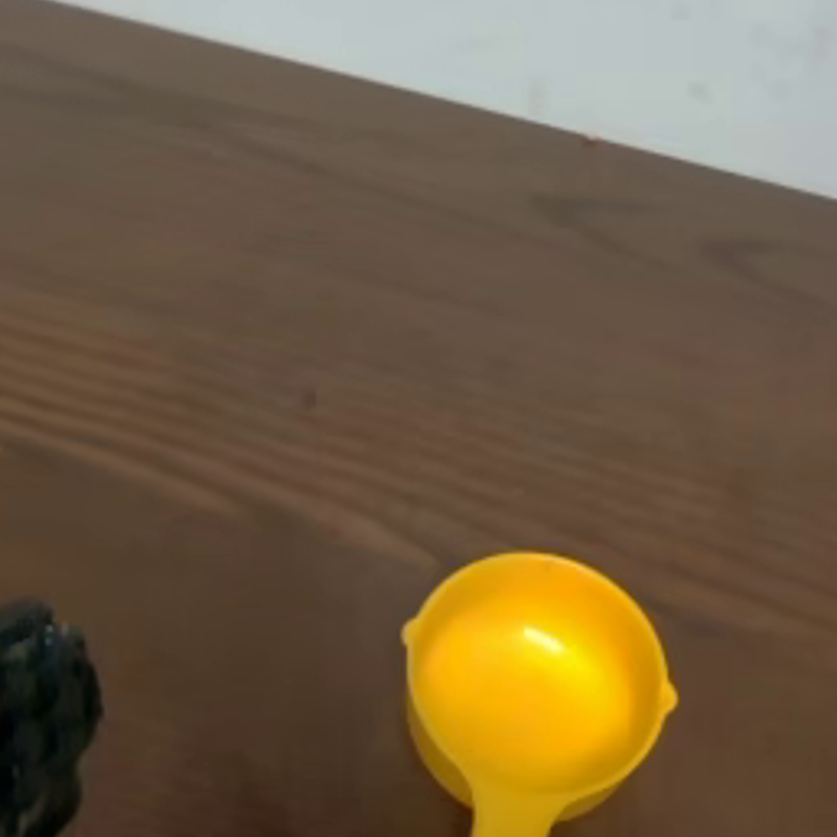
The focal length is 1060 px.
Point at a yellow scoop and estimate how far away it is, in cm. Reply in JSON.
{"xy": [542, 698], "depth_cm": 27.8}
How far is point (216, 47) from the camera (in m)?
0.597
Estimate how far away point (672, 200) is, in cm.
54.8
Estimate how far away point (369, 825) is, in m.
0.247
